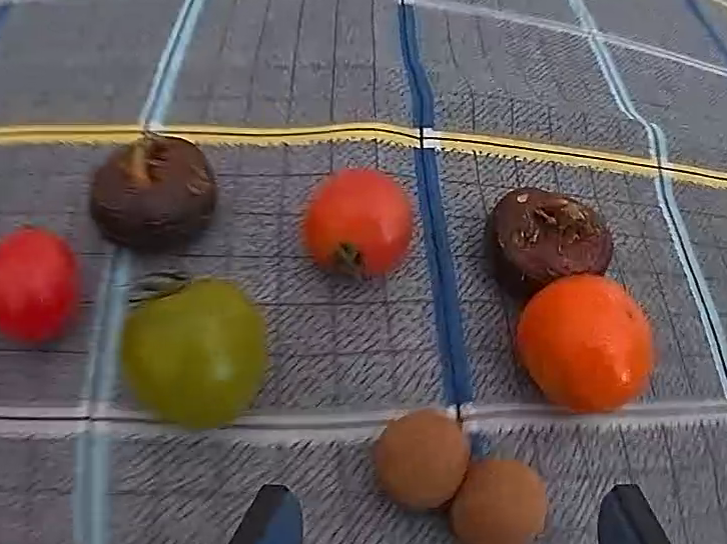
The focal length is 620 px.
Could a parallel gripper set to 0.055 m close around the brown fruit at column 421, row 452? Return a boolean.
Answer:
true
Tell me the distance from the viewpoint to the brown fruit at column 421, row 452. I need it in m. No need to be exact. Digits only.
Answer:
0.15
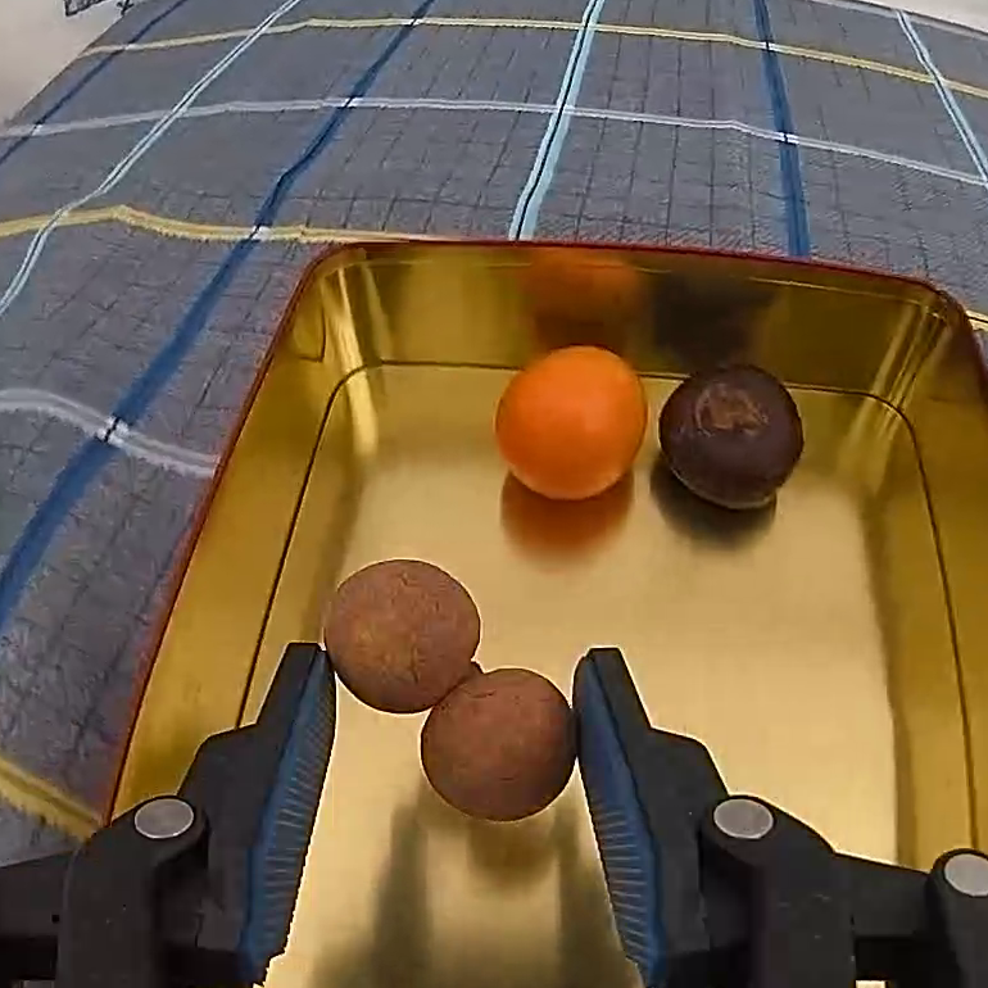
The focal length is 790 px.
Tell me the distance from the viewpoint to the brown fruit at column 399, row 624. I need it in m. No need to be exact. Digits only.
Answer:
0.11
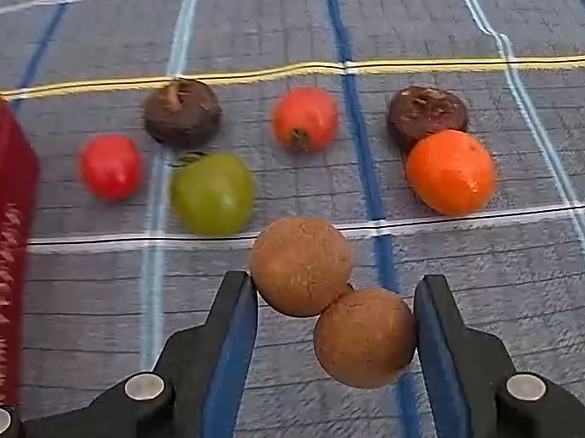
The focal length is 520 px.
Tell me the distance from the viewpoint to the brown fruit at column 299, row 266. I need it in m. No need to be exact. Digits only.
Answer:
0.11
